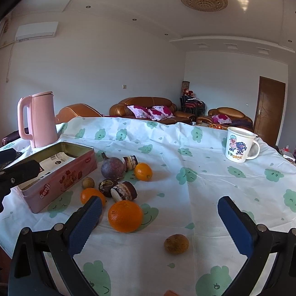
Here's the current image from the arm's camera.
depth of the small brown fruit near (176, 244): 0.13 metres
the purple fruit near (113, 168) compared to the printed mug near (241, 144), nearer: the purple fruit
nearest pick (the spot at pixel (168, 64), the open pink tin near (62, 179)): the open pink tin near (62, 179)
